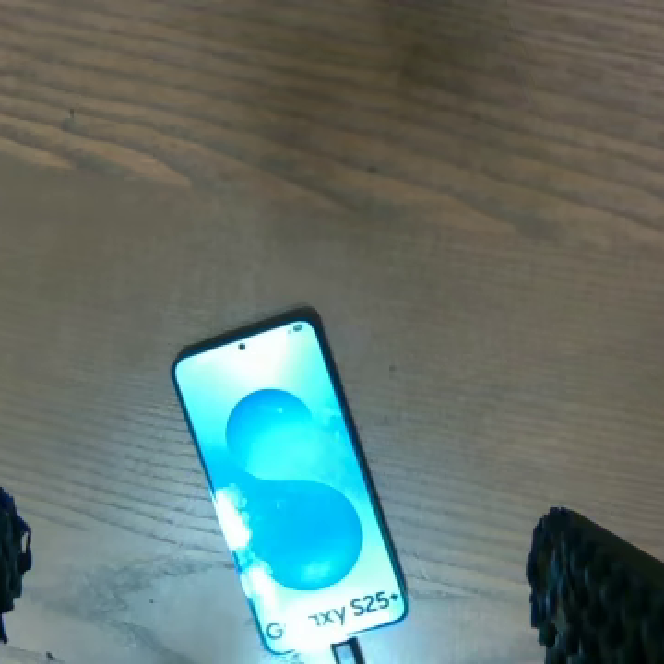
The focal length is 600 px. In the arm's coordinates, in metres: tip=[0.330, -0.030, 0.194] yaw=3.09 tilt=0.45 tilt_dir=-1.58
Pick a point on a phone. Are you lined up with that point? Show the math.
Phone: pixel (264, 406)
Spot straight below the gripper: (282, 398)
Offset right in the image ≈ -0.009 m
Offset up in the image ≈ -0.004 m
Image right, in the arm's axes = (cos(yaw), sin(yaw)) = (cos(3.09), sin(3.09)) = (-0.999, 0.052)
Image up, in the arm's axes = (-sin(yaw), cos(yaw)) = (-0.052, -0.999)
Move = offset right × image right + offset up × image up = -0.009 × (-0.999, 0.052) + (-0.004) × (-0.052, -0.999) = (0.009, 0.004) m
New position = tip + move = (0.330, -0.030) + (0.009, 0.004) = (0.339, -0.026) m
Distance to move = √(0.009² + 0.004²) = 0.010 m
Lined up (within 0.02 m)? 0.010 < 0.02, so yes
